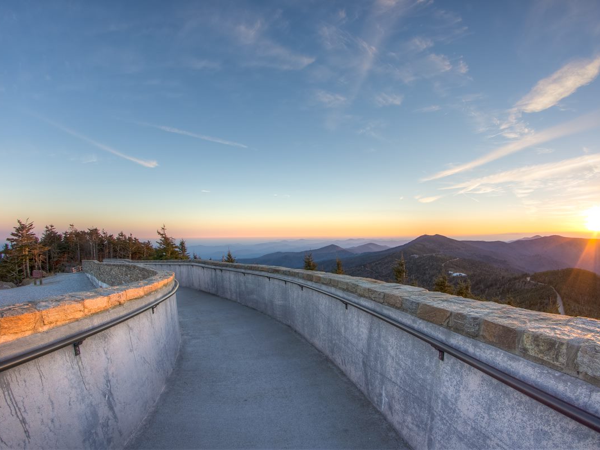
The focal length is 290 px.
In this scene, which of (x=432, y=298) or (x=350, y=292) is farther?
(x=350, y=292)

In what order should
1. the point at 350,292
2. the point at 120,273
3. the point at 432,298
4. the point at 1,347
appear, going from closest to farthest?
the point at 1,347, the point at 432,298, the point at 350,292, the point at 120,273

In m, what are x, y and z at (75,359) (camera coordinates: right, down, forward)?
(-1.98, 1.20, 2.64)

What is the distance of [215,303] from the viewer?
9.96 m

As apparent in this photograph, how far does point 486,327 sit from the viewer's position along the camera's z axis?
2.06 metres

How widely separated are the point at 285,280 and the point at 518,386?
5.77 meters

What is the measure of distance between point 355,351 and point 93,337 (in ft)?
10.6

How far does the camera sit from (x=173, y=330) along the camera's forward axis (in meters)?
5.61

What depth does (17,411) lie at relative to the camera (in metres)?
2.11

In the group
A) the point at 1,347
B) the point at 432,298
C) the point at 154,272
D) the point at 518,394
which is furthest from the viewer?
the point at 154,272

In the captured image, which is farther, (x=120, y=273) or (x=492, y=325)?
(x=120, y=273)

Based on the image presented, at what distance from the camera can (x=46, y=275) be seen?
3387 cm

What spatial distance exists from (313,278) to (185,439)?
3.38 m

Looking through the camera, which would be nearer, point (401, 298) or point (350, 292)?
point (401, 298)

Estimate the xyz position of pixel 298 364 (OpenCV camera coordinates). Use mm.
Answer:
(-14, 2474, 5036)

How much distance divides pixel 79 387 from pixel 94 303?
31.0 inches

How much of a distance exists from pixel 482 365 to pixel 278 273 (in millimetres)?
6067

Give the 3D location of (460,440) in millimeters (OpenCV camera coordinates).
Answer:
(1277, 1716, 2201)

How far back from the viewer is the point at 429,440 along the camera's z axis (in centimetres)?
258

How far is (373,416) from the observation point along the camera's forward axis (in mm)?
3481

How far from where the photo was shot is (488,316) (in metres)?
2.19

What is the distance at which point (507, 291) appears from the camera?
63.4 meters

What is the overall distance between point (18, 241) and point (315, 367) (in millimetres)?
46841
